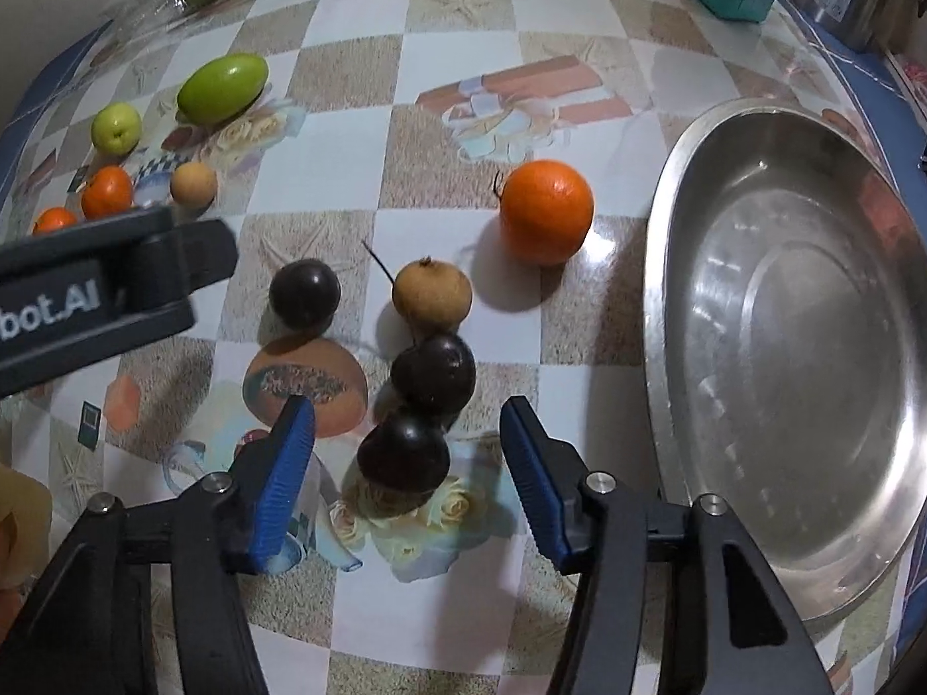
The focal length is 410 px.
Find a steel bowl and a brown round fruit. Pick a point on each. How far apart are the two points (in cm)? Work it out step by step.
Steel bowl: pixel (703, 190), depth: about 12.6 cm
Brown round fruit: pixel (432, 292), depth: about 12.9 cm
Difference across the image: about 11.8 cm
Depth difference = 12.9 - 12.6 = 0.3 cm
Straight-line distance = sqrt(difference across the image^2 + depth difference^2) = sqrt(11.8^2 + 0.3^2) = 11.8 cm
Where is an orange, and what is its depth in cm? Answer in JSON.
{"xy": [545, 211], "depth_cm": 11.9}
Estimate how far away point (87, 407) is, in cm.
16.7
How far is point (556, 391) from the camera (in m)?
0.132
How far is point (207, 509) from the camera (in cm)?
6.4
